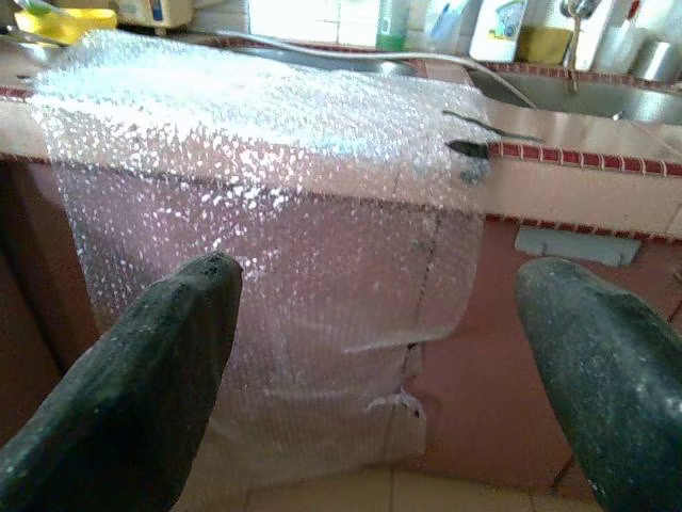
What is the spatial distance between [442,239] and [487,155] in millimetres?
94

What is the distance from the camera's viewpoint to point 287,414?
2.137 ft

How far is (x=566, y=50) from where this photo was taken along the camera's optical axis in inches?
32.73

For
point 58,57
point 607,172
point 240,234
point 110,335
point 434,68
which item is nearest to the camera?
point 110,335

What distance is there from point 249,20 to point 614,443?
3.322 feet

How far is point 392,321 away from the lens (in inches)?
20.16

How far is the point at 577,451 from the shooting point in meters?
0.07

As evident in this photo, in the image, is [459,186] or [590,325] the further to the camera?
[459,186]

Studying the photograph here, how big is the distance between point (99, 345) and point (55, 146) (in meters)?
0.50

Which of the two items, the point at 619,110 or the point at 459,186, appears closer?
the point at 459,186

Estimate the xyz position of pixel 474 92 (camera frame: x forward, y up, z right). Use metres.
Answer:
(0.507, 0.187, 0.167)

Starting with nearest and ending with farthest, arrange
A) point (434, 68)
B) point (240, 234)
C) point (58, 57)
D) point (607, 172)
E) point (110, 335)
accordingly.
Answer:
1. point (110, 335)
2. point (607, 172)
3. point (240, 234)
4. point (58, 57)
5. point (434, 68)

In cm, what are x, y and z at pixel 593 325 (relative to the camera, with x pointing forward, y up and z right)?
(7.1, -1.3, 4.4)

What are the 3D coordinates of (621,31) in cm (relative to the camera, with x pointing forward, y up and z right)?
(76.3, 39.4, 52.2)

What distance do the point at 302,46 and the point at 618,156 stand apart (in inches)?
25.39

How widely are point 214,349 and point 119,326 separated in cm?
1.9

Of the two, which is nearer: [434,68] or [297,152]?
[297,152]

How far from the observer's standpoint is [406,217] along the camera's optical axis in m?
0.43

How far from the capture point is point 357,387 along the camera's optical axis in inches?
24.83

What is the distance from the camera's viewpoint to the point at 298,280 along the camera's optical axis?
48.9 cm

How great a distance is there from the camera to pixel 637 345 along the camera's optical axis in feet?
0.21

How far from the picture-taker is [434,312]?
49.6 centimetres

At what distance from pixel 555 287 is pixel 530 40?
36.20 inches
